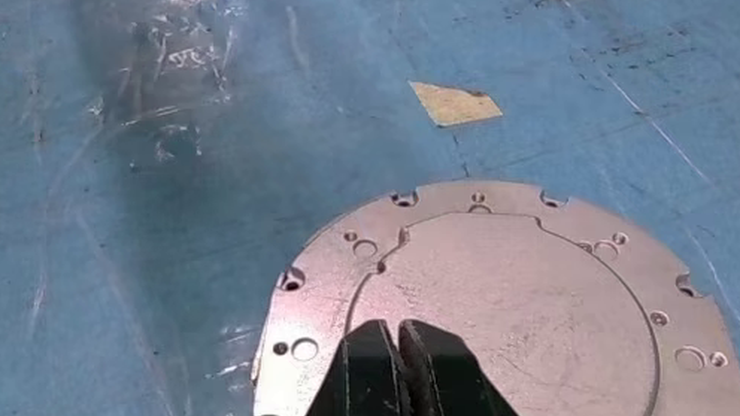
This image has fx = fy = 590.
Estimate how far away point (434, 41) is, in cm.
24.1
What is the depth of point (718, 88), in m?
0.214
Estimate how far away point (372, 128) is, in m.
0.213
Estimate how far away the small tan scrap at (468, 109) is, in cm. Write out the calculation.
Actual size ≈ 3.0 cm
Edge pixels: (419, 102), (500, 115)
Apparent size = √((500 - 419)² + (115 - 102)²) = 82 px
Distance = focal length × actual size / apparent size = 590 × 3.0 / 82 = 21.6 cm
